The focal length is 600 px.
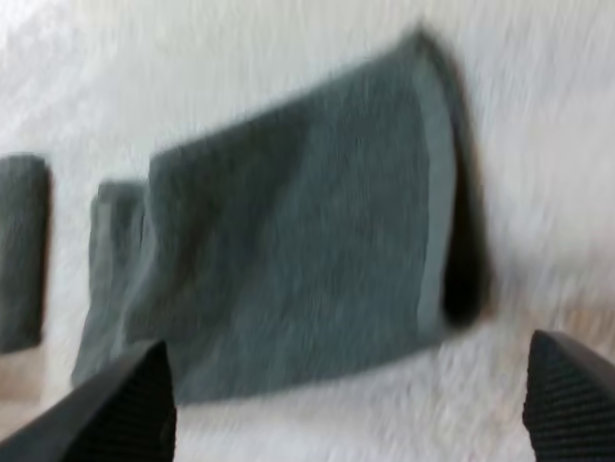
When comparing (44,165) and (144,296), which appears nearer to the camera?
(144,296)

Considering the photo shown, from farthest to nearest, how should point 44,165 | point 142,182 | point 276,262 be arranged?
point 44,165 > point 142,182 > point 276,262

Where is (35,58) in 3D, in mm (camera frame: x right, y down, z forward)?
(-242, -154, 544)

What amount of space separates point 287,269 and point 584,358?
0.234 m

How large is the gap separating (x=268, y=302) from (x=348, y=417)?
73mm

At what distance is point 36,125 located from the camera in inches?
20.61

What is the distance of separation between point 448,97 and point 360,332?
0.120 meters

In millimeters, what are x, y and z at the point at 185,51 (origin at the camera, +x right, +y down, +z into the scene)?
(-84, -123, 418)

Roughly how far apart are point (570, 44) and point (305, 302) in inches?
6.73

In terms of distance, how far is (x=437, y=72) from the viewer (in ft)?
0.950

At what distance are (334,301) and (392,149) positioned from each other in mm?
80

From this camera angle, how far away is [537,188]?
257 millimetres

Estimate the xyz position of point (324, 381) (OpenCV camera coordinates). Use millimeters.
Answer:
(9, 77, 306)

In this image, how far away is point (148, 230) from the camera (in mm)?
375

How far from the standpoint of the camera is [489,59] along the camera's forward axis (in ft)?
0.920

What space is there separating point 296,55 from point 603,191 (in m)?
0.190

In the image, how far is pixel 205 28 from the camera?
408 mm

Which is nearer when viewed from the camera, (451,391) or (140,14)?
(451,391)

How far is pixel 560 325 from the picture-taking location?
0.243 metres

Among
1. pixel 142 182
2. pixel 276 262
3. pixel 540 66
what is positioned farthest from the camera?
pixel 142 182

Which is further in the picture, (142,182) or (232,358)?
(142,182)

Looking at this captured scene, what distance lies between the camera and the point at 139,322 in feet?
1.201

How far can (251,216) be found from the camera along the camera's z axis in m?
0.333
